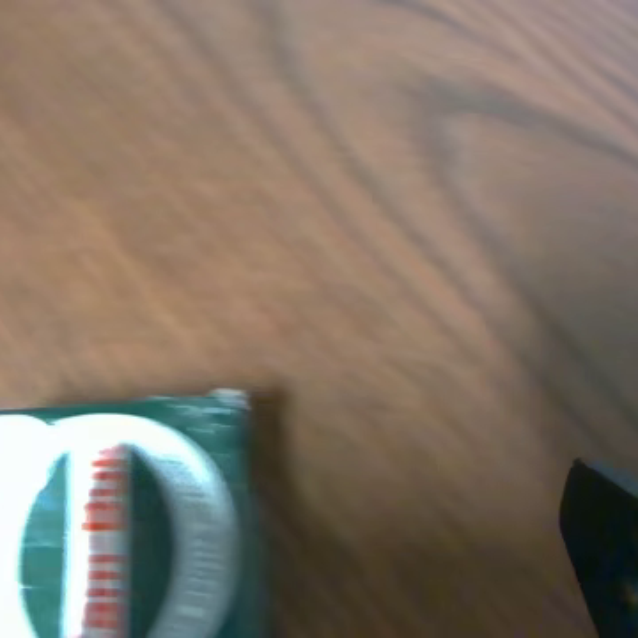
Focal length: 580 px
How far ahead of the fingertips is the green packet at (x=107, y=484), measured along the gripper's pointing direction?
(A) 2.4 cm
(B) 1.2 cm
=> A
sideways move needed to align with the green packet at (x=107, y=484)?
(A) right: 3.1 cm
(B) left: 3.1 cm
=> B
